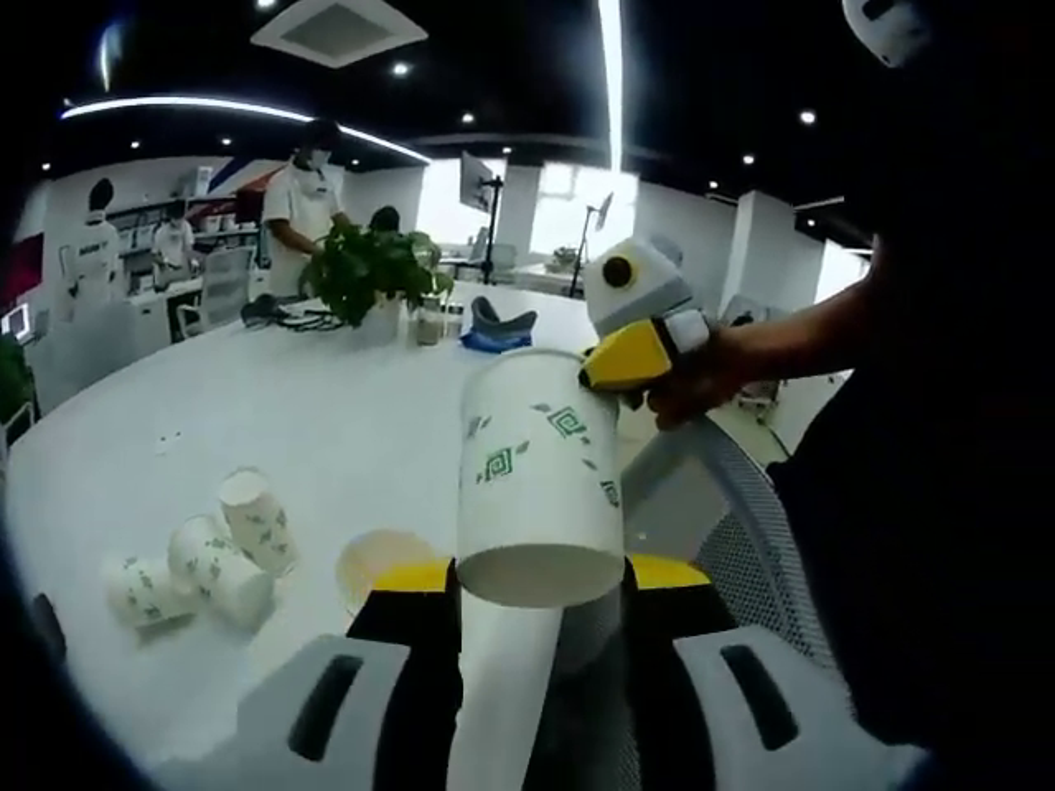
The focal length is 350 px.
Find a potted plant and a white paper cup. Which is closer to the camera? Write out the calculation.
Potted plant: pixel (365, 271), depth ≈ 67.9 cm
White paper cup: pixel (539, 503), depth ≈ 9.5 cm
Depths: 9.5 < 67.9
Closer to the camera: white paper cup
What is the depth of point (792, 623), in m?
0.121
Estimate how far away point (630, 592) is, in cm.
8.1
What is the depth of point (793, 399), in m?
2.406
